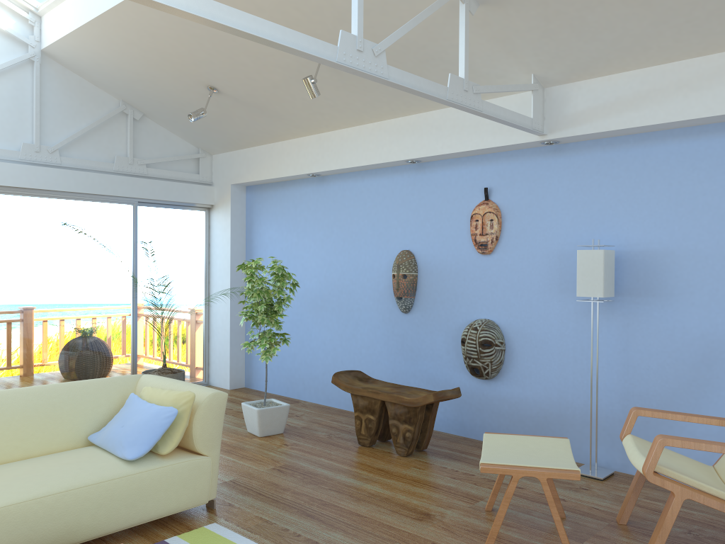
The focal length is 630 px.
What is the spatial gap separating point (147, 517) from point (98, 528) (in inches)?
9.6

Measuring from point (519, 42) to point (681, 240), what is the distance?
157 cm

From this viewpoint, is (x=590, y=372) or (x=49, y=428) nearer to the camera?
(x=49, y=428)

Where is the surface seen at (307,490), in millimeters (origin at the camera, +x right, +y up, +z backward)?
(-326, -1298, -3732)

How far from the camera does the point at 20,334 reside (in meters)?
5.55

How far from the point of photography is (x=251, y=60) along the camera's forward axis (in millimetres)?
4882

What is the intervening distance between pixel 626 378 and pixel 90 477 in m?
3.21

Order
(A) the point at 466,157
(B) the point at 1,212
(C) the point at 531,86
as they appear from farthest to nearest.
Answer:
(B) the point at 1,212, (A) the point at 466,157, (C) the point at 531,86

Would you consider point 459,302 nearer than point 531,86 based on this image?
No

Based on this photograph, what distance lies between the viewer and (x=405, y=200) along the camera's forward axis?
210 inches

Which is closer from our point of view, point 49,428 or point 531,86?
point 49,428

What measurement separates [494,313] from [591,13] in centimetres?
217

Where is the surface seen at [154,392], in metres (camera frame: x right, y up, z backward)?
(-1.16, -0.67, -3.49)

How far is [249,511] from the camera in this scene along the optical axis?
3411mm

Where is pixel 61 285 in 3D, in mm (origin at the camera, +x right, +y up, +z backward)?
(-2779, -128, -5806)

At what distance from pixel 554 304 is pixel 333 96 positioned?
2380 mm

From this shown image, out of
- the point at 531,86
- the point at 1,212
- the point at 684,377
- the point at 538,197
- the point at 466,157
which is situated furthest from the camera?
the point at 1,212

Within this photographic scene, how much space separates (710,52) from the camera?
3.55 m

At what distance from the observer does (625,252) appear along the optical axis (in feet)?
13.4

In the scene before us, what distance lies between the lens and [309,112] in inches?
214

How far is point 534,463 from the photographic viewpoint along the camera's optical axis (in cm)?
296

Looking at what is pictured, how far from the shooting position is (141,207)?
6.43 metres

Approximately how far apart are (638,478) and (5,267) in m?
5.16
